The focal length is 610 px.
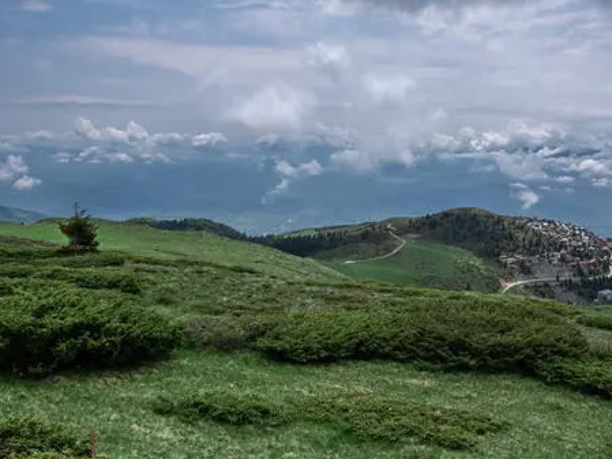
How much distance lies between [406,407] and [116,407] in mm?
10006

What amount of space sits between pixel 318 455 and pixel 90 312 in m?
11.2

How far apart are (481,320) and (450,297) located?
19.6 meters

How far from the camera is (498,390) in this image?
2805 centimetres

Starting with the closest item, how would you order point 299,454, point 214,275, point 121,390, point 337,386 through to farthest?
point 299,454 < point 121,390 < point 337,386 < point 214,275

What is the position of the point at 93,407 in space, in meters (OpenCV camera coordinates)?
(-6.57, 5.54, 19.22)

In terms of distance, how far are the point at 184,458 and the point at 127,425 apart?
8.87ft

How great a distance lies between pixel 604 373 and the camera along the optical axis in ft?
94.7

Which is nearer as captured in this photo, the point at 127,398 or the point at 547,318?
the point at 127,398

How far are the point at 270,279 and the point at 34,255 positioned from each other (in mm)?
19196

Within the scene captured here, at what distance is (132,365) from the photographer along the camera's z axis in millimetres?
24516

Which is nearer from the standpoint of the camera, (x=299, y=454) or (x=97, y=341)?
(x=299, y=454)

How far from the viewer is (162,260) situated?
56574 millimetres

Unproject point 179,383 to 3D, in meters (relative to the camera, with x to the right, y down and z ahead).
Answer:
(-4.82, 5.89, 23.50)

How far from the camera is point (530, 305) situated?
4399 centimetres

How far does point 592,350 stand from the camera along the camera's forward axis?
107 ft

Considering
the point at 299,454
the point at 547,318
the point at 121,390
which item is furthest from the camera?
the point at 547,318

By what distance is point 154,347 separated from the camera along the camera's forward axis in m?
25.3

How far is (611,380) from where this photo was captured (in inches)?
1109

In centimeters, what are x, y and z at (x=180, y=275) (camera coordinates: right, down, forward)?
(-963, 358, 4741)

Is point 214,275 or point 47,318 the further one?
point 214,275

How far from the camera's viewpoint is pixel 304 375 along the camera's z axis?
27457 mm

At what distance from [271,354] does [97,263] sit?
84.3ft
